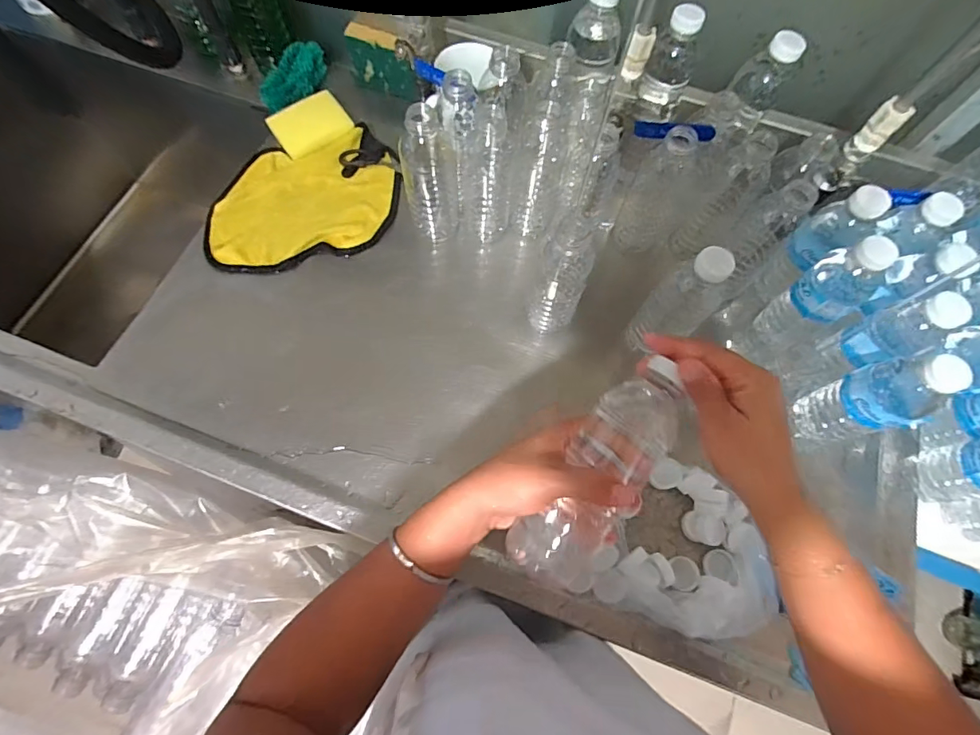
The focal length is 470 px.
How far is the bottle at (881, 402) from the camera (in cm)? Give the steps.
Edge pixels: (789, 417), (973, 377)
Physical size ≈ 18.2 cm
Size in pixels = √((973 − 789)² + (417 − 377)²) = 188 px
Depth = focal length × physical size / size in pixels = 470 × 18.2 / 188 = 45.5 cm
